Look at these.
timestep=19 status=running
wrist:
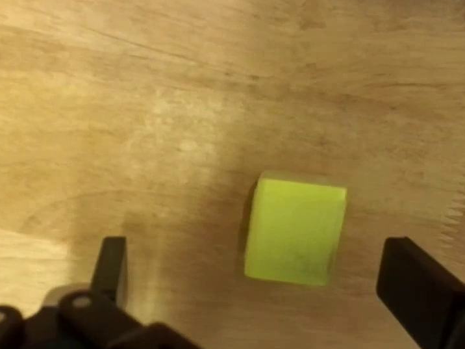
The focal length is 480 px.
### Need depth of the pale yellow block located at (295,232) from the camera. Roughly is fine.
about 15 centimeters

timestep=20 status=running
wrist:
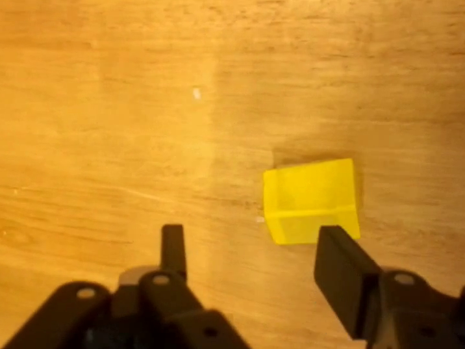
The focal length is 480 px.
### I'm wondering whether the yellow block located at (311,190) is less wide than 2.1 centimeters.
nope

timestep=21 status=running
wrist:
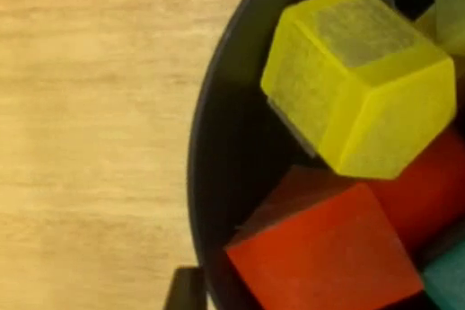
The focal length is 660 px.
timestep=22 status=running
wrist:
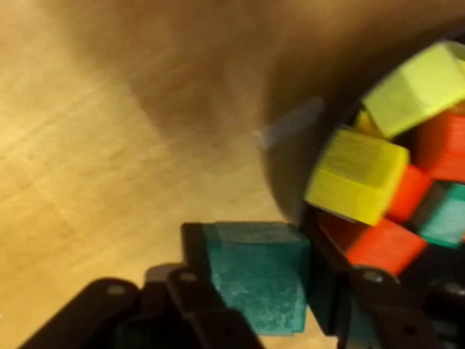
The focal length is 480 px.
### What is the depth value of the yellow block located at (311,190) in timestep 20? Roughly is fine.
about 22 centimeters

